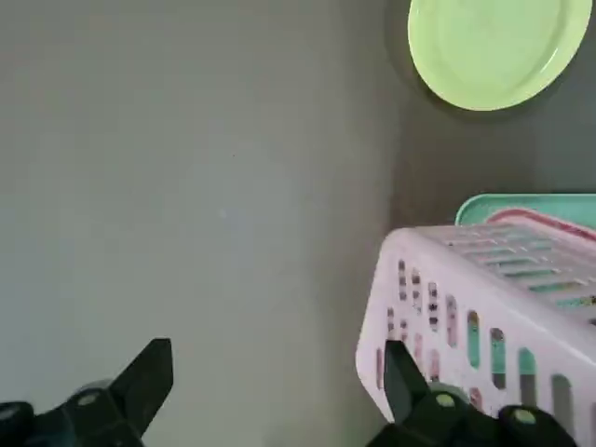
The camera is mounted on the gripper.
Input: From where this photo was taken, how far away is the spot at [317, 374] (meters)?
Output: I'd say 0.559 m.
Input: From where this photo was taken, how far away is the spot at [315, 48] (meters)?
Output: I'd say 0.421 m.
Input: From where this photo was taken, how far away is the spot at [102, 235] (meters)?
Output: I'd say 0.515 m.
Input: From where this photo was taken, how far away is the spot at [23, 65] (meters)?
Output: I'd say 0.452 m.
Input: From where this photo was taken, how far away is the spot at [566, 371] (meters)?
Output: I'd say 0.153 m.
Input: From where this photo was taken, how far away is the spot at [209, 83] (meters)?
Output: I'd say 0.441 m.
